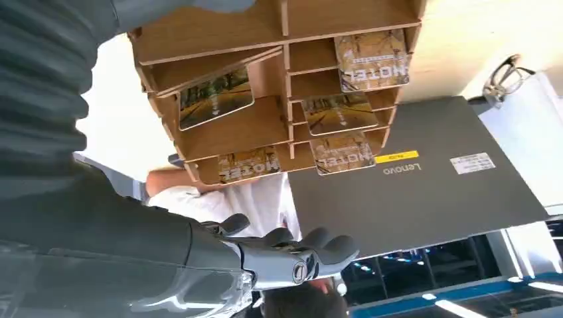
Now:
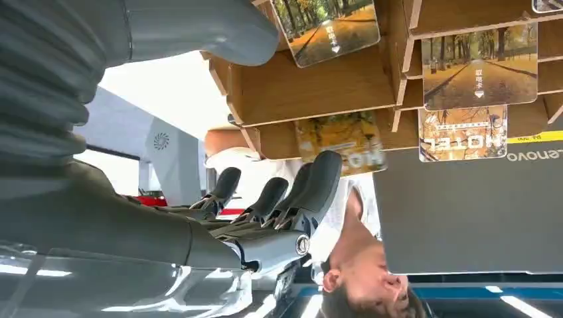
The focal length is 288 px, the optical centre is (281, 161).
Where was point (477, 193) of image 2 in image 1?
[371, 200]
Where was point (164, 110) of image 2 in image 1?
[104, 156]
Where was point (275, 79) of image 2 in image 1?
[208, 126]
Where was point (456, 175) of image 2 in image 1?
[356, 188]
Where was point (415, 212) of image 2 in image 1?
[329, 219]
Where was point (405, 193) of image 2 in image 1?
[320, 206]
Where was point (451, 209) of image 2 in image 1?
[354, 213]
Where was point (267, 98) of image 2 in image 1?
[203, 140]
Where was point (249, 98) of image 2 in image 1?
[189, 141]
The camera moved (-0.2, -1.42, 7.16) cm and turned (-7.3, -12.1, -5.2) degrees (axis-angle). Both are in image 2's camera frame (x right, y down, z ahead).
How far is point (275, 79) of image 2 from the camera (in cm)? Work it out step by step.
Match in image 1: (208, 126)
Lens distortion: small
Corrected for the turn = (208, 126) rotated by (7.3, 12.1, 5.2) degrees = (274, 86)
Disparity in y = 86 - 79 = 7 px, too small to triangulate
Depth by eye ≈ 19.3 cm
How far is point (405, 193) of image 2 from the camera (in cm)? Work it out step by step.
Match in image 1: (320, 206)
Lens distortion: small
Corrected for the turn = (320, 206) rotated by (7.3, 12.1, 5.2) degrees = (381, 177)
Disparity in x = 381 - 405 = -24 px
Pixels from centre = 381 - 281 = 100 px
Depth = (focal length · move right - pixels from centre · move ahead) / disparity = (288 · (-0.2) - 100 · 7.16) / (-24) = (-57.6 - 716) / (-24) = -773.6 / (-24) = 32.2 cm
